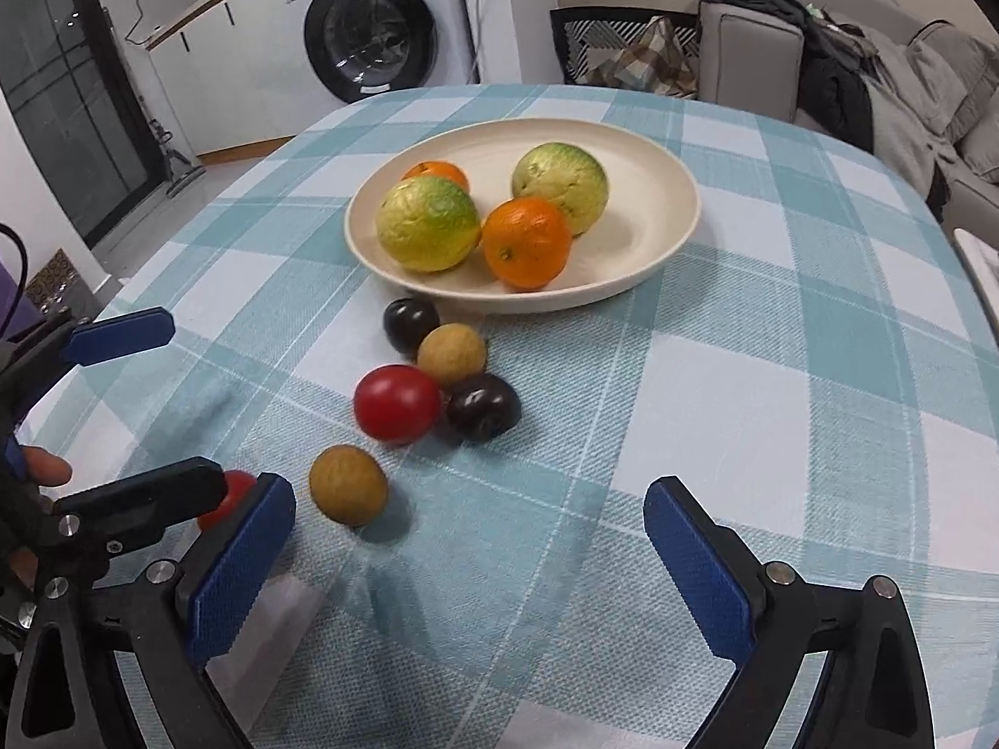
**is the tan round fruit at pixel (348,487) thinner than 2 inches across
Yes or no?**
yes

**Can you tell me whether the cream plate or the tan round fruit at pixel (348,487) is closer to the camera?**
The tan round fruit is closer to the camera.

**I'd like the distance from the camera to the washing machine. (in inches)**
46.9 inches, roughly.

